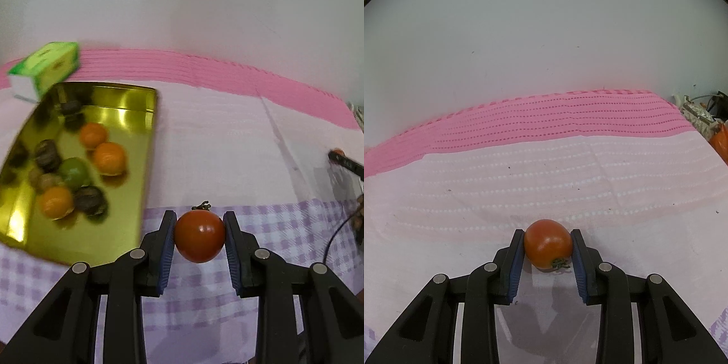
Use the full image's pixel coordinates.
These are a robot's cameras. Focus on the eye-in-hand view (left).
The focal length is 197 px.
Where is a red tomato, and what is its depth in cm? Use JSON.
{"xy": [200, 235], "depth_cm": 9.7}
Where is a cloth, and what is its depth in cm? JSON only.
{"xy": [217, 147], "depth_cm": 28.8}
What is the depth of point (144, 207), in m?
0.208
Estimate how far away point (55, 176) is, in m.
0.182
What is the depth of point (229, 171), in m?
0.270
